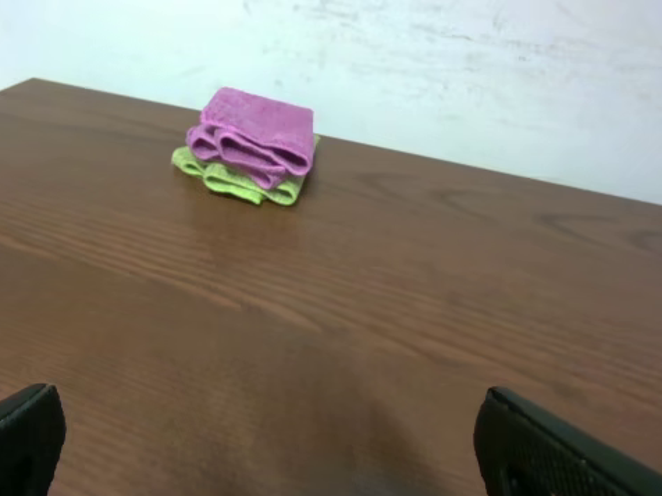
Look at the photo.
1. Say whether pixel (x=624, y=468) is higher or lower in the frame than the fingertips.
lower
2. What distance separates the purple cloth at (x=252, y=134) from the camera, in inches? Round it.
17
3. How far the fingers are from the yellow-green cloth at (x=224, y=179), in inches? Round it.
14
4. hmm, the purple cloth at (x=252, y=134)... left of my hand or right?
left
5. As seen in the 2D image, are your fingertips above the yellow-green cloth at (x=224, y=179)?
no
